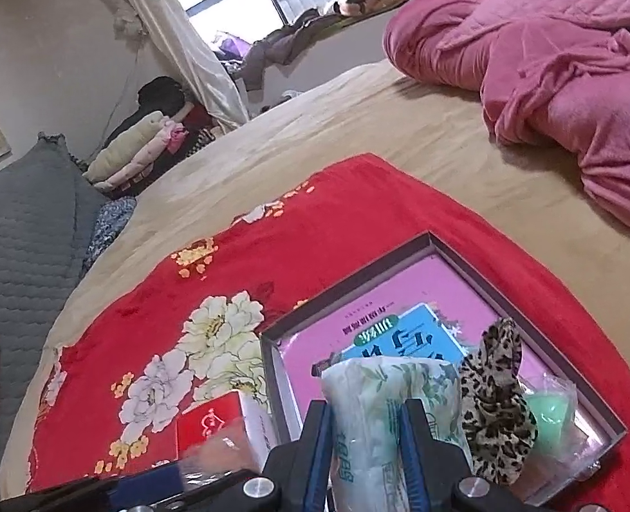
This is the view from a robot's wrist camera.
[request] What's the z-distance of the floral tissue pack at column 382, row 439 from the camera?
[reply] 11.3 cm
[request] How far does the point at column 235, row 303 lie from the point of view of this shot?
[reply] 57.2 cm
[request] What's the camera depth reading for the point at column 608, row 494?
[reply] 16.4 cm
